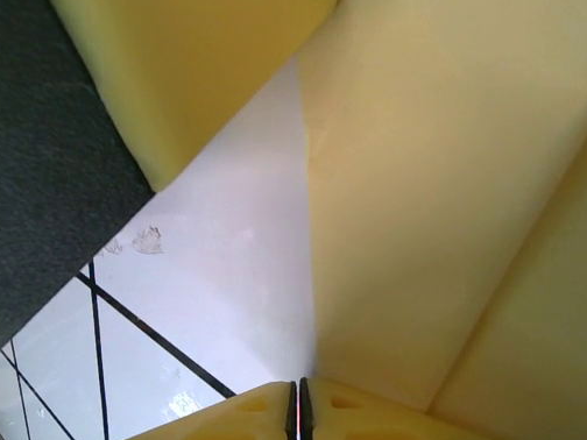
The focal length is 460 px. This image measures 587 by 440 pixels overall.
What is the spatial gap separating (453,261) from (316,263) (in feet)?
0.087

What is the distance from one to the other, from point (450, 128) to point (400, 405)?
0.047m

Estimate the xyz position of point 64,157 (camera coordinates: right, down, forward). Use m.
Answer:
(-0.023, -0.006, 0.047)

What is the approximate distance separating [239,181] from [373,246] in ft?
0.107

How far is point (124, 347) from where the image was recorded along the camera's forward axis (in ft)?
0.492

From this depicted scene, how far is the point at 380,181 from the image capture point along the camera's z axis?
7.3 centimetres

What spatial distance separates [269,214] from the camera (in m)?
0.091

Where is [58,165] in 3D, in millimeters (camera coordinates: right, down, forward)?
(-24, -6, 47)

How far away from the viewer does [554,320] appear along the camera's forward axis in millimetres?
60

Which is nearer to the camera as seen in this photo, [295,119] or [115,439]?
[295,119]

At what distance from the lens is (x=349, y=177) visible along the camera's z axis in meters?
0.076

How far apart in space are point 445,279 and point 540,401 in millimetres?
21

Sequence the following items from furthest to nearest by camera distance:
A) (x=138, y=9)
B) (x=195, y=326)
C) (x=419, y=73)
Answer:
1. (x=195, y=326)
2. (x=419, y=73)
3. (x=138, y=9)

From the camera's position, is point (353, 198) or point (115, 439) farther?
point (115, 439)

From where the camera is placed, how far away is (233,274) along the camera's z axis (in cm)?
10.3

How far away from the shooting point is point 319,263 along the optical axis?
0.279 ft

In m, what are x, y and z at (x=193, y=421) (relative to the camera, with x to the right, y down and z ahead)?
(-0.016, 0.032, 0.072)

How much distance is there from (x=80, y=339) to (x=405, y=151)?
155 mm

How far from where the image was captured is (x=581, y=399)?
6.0 cm

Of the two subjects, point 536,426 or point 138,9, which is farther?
point 536,426

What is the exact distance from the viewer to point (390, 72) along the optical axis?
0.068 meters

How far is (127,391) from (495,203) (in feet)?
0.465

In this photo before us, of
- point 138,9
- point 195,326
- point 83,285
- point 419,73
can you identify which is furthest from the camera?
point 83,285
